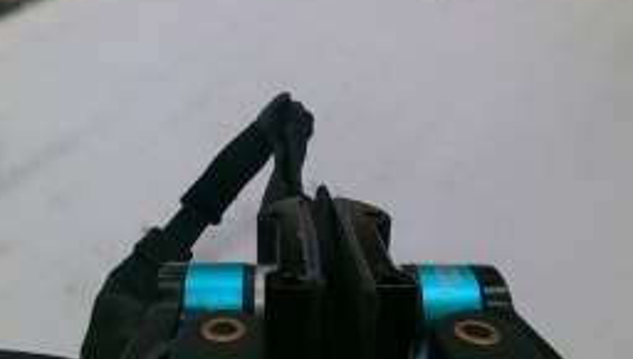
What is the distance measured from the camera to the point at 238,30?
0.365 metres

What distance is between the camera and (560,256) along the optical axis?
0.642ft

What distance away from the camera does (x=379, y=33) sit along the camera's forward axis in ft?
1.131

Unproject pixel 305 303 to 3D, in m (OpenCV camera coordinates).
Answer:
(-0.002, 0.019, 0.079)

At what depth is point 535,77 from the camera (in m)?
0.291

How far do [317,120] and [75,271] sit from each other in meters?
0.136

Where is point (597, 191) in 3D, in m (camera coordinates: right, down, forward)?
(0.109, 0.005, 0.221)

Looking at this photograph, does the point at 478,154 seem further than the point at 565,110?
No

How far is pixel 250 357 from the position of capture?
63 mm

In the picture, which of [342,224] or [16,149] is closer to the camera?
[342,224]

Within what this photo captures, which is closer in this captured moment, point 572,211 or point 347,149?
point 572,211

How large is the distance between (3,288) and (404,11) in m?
0.290

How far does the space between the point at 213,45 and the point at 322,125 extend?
122 mm

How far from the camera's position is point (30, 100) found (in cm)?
31.6

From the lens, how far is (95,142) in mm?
274

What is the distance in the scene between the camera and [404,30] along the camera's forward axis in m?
0.344

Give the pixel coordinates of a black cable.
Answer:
[238,172]

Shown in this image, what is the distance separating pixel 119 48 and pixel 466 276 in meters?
0.334
